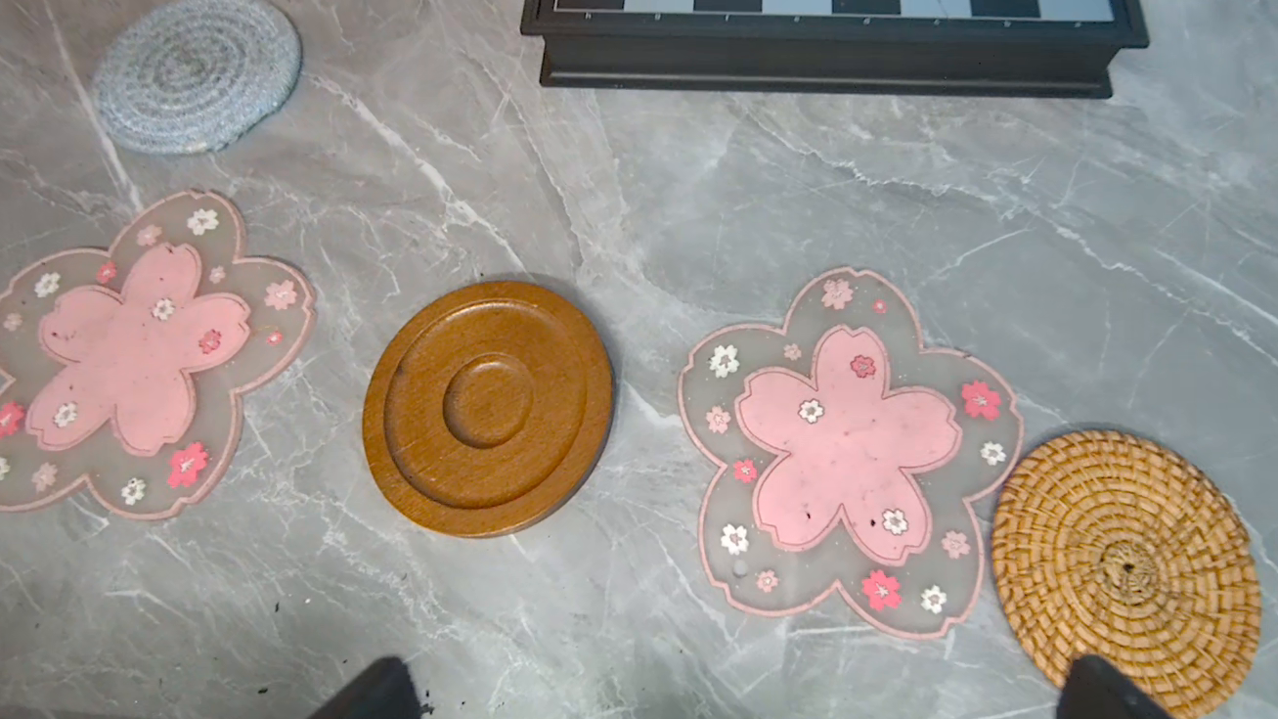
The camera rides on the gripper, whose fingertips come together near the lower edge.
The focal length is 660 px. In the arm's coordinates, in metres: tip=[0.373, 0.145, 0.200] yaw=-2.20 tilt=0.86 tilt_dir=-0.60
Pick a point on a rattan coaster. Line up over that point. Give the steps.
Rattan coaster: pixel (1126, 563)
Spot straight below the gripper: (743, 638)
Gap right in the picture: about 0.159 m
Gap up in the picture: about 0.026 m
Picture right, in the arm's axes = (cos(yaw), sin(yaw)) = (cos(-2.20), sin(-2.20)) = (-0.589, -0.808)
Picture up, in the arm's axes = (-sin(yaw), cos(yaw)) = (0.808, -0.589)
Move = gap right * picture right + gap up * picture up = 0.159 * (-0.589, -0.808) + 0.026 * (0.808, -0.589) = (-0.073, -0.144) m
Goal = tip + move = (0.373, 0.145) + (-0.073, -0.144) = (0.300, 0.001) m
Distance to move = sqrt((-0.073)^2 + (-0.144)^2) = 0.161 m
Already lined up (within 0.02 m)? 0.161 >= 0.02, so no
